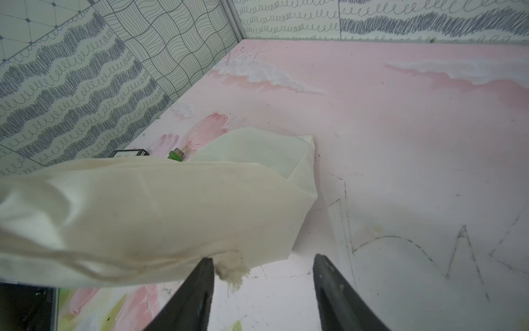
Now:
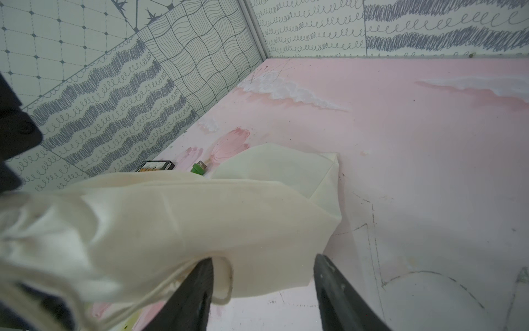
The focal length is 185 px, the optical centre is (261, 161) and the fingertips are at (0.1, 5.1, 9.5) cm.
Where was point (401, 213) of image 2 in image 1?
[369, 188]
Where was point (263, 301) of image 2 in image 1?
[247, 278]
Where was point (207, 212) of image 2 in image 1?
[186, 195]
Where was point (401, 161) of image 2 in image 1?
[369, 141]
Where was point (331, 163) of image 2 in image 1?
[307, 145]
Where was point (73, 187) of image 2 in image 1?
[35, 172]
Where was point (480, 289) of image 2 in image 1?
[430, 246]
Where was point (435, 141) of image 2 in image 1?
[399, 121]
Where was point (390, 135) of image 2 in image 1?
[361, 116]
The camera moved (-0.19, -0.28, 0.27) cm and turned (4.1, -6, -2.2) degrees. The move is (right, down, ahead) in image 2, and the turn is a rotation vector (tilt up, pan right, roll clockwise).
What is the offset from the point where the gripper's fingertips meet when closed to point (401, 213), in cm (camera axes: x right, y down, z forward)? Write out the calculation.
Same point in image 1: (369, 188)
Lens distortion: small
Without the rotation = (369, 188) rotated by (-4.1, 6, 2.2) degrees = (397, 209)
Shift in x = 397 - 401 = -4 px, too small to triangulate
Estimated depth ~ 20.2 cm
Right of the camera ~ 15.2 cm
Down from the camera ~ 5.3 cm
Offset = (right, down, depth) - fingertips = (15.2, 5.3, 20.2) - (0.1, 5.1, 9.5) = (15.1, 0.2, 10.7) cm
Between the fingers? no
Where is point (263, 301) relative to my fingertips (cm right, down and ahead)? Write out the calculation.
Same point in image 1: (247, 278)
Lens distortion: small
Without the rotation = (247, 278) rotated by (-4.1, 6, 2.2) degrees = (261, 297)
Shift in y = 297 - 301 = -4 px, too small to triangulate
Estimated depth ~ 20.8 cm
Right of the camera ~ 0.2 cm
Down from the camera ~ 14.7 cm
Offset = (right, down, depth) - fingertips = (0.2, 14.7, 20.8) - (0.1, 5.1, 9.5) = (0.1, 9.6, 11.3) cm
Between the fingers? no
